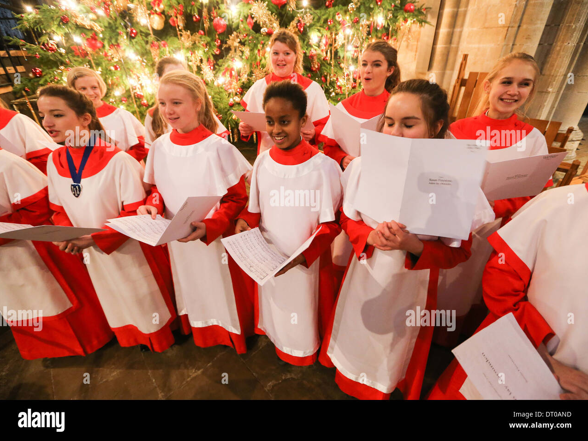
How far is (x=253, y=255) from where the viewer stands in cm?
145

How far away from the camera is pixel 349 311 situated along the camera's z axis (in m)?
1.67

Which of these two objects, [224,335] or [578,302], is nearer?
[578,302]

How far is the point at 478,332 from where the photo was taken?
111cm

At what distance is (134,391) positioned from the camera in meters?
2.03

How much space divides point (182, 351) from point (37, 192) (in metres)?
1.61

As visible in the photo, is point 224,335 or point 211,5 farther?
point 211,5

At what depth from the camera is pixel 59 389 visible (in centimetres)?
207

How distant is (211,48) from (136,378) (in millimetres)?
5023

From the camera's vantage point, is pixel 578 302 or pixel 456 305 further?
pixel 456 305

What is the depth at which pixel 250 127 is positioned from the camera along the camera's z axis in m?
2.65

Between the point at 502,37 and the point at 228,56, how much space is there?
4.35 metres

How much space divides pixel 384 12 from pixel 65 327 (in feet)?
18.8

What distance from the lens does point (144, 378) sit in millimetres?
2116

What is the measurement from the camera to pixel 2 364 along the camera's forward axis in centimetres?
228

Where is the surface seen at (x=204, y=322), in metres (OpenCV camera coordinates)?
(-0.72, 0.82, 2.18)

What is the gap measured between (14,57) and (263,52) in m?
6.07

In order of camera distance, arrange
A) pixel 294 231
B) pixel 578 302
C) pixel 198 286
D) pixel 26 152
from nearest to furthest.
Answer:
pixel 578 302 → pixel 294 231 → pixel 198 286 → pixel 26 152

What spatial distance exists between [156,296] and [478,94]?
15.9ft

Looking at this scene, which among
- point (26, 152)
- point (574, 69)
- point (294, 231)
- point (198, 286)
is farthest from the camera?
point (574, 69)

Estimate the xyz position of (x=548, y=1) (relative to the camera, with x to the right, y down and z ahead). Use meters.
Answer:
(3.31, -2.85, 3.51)

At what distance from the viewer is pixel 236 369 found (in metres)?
2.16

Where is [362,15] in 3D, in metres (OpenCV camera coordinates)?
(1.09, -3.25, 4.28)
